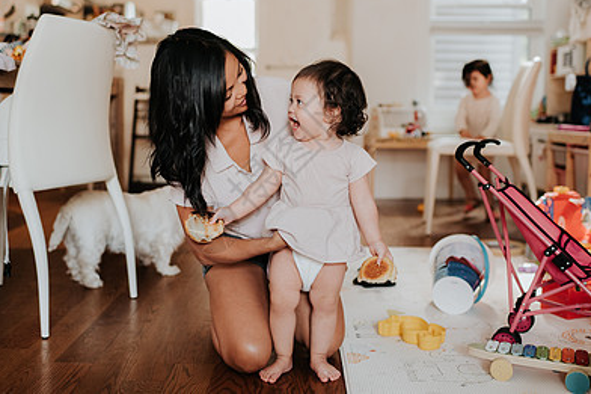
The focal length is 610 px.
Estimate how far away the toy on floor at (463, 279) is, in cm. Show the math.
Opposite edges: (459, 233), (459, 314)
True span ≈ 26.9 cm
Span in the image = 314 - 233 = 81 px
Distance from the camera = focal length · true span / span in the image = 610 · 26.9 / 81 = 202.6 cm
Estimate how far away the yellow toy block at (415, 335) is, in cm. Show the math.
Opposite edges: (379, 320), (443, 342)
True span ≈ 19.6 cm
Span in the image = √((443 - 379)² + (342 - 320)²) = 68 px
Distance from the camera = focal length · true span / span in the image = 610 · 19.6 / 68 = 175.8 cm
